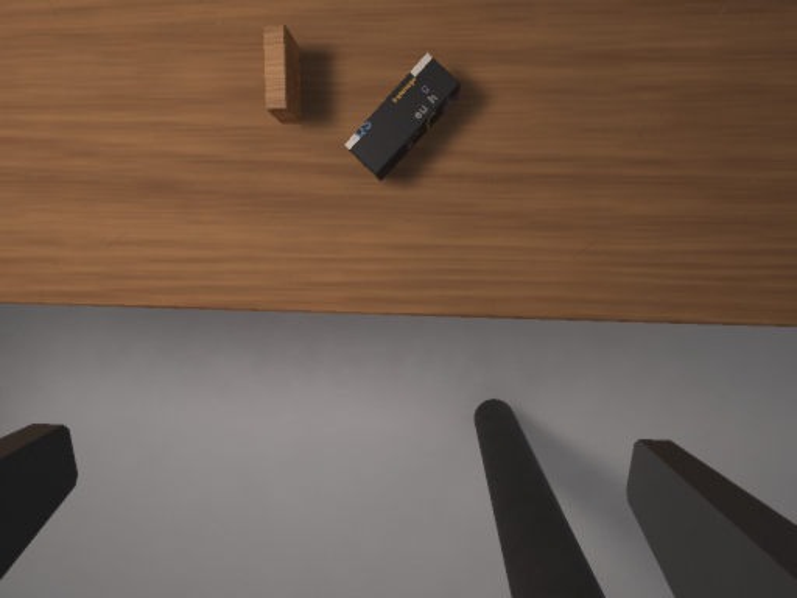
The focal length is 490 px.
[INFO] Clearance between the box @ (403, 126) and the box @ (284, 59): 40 mm
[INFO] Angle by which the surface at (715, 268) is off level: 0 degrees
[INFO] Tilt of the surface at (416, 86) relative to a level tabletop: 0 degrees
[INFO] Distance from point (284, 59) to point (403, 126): 83 mm
